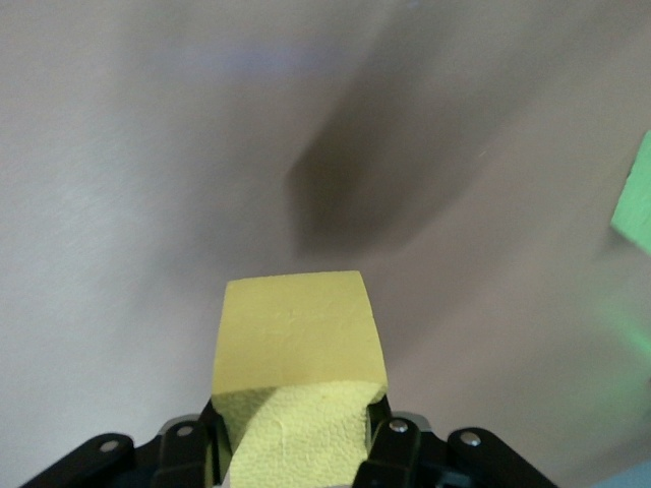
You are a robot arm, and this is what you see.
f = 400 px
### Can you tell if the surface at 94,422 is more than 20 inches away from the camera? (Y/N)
N

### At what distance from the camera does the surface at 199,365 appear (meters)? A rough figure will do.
0.28 meters

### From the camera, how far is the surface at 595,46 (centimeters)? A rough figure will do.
17 centimeters

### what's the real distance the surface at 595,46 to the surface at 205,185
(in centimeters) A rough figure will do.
19 centimeters

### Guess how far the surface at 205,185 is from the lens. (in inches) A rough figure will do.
8 inches

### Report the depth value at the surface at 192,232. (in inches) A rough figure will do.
8 inches

